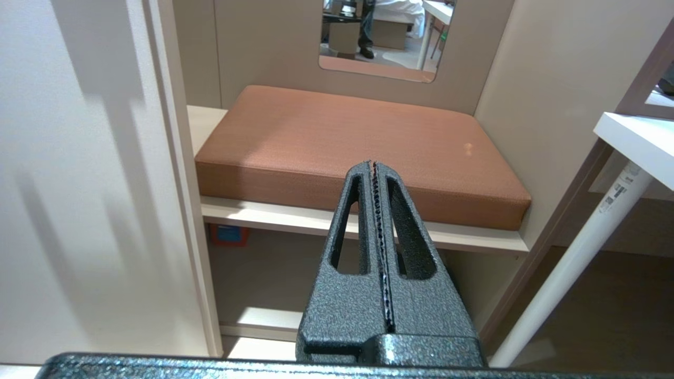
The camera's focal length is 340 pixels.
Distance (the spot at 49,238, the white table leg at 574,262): 88 centimetres
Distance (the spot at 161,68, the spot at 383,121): 56 centimetres
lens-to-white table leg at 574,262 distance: 57 centimetres
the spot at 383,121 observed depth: 85 centimetres
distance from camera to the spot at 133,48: 38 centimetres
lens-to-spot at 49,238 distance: 54 centimetres
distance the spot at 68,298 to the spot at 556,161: 94 centimetres
